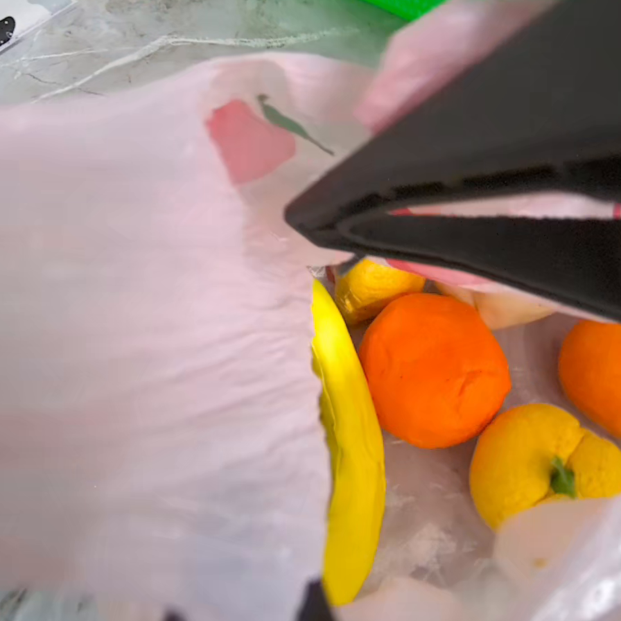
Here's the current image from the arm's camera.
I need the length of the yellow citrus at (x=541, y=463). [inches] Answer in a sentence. The length of the yellow citrus at (x=541, y=463) is about 2.4in.
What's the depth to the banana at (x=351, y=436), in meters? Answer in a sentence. The camera sees the banana at (x=351, y=436) at a depth of 0.221m.
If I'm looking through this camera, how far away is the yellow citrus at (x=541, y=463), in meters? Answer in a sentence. From where the picture was taken, the yellow citrus at (x=541, y=463) is about 0.203m away.
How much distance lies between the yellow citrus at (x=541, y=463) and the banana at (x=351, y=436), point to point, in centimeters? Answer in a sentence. A straight line from the yellow citrus at (x=541, y=463) to the banana at (x=351, y=436) would be 8.2cm long.
